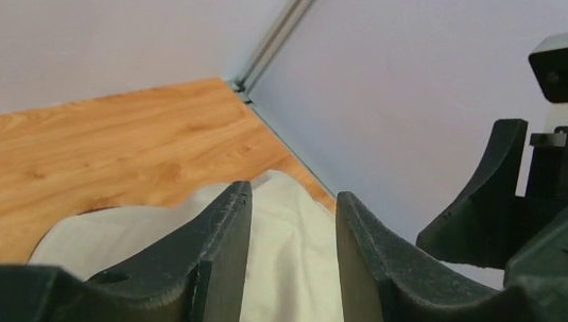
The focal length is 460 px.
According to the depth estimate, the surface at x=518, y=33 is 25 in from the camera.
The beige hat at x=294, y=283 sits 9 in from the camera.
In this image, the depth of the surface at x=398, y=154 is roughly 31 in.
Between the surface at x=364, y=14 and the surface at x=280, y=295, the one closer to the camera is the surface at x=280, y=295.
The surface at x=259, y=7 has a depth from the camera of 29 in.
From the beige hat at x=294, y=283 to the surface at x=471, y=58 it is 23 in.
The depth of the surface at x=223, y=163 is 26 in.
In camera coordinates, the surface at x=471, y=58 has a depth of 27 in.
